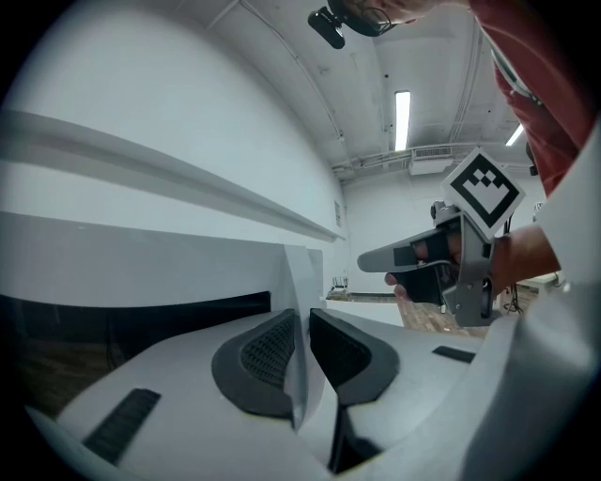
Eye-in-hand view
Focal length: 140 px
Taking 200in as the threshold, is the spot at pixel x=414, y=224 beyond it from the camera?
Nope.

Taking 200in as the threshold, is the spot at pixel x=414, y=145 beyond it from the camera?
Nope.

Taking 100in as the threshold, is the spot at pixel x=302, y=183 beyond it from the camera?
Nope.

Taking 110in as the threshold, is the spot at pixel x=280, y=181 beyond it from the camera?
Nope.

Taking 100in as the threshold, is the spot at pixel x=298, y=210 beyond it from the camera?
Nope.

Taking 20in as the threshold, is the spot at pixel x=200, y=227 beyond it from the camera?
Yep.

